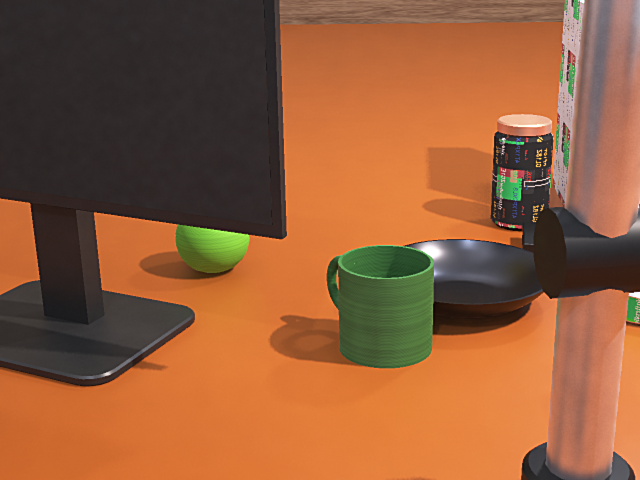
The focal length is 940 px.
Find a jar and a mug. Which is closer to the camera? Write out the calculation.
Jar: at (521, 169), depth ≈ 115.4 cm
Mug: at (383, 306), depth ≈ 82.4 cm
Comparison: 82.4 < 115.4
Closer to the camera: mug
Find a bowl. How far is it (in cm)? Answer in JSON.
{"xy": [480, 277], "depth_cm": 102.7}
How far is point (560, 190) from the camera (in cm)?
130.5
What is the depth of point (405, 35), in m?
2.948
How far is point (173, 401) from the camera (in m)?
0.795
